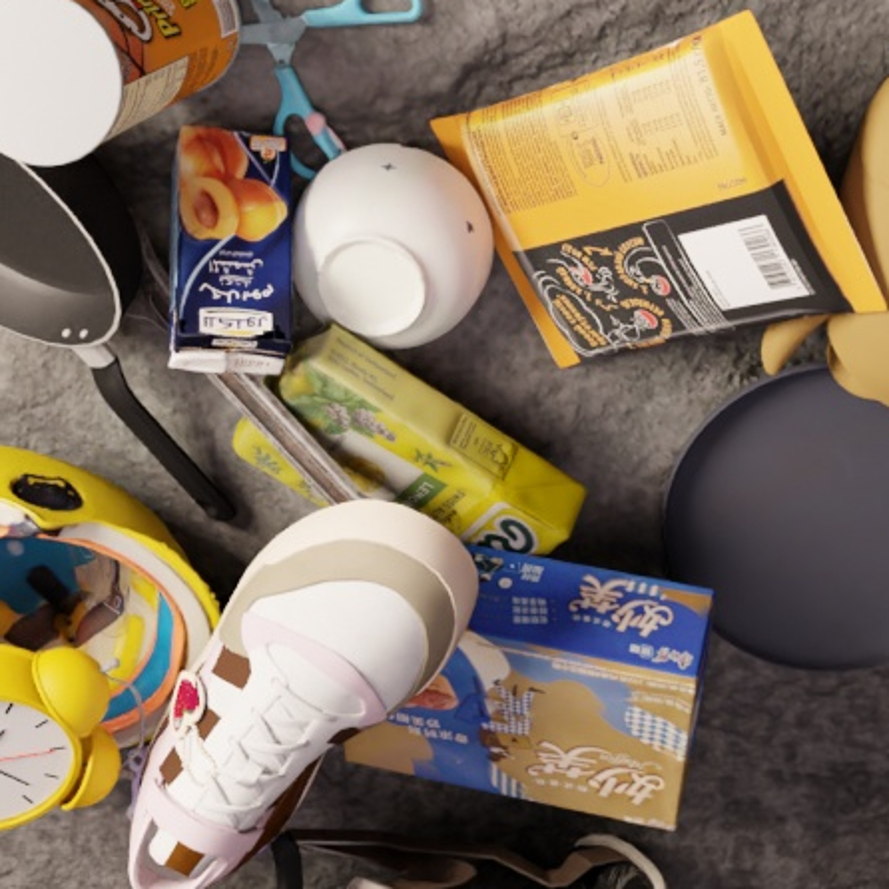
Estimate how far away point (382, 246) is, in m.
0.960
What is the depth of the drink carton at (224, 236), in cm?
97.1
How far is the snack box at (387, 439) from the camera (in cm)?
102.9
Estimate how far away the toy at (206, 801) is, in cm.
116.6
